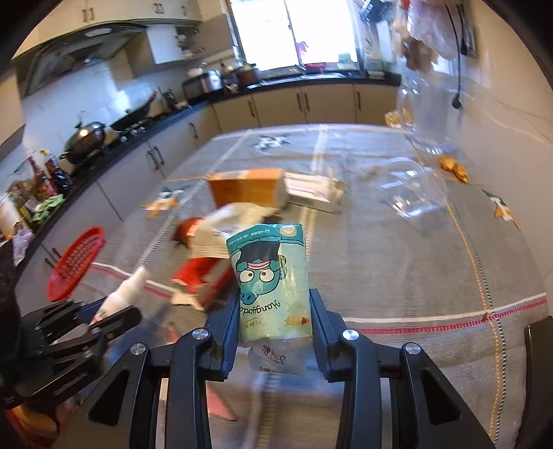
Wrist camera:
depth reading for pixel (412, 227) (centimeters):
21.0
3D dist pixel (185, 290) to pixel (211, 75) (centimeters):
178.1
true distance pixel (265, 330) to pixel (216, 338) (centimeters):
2.6
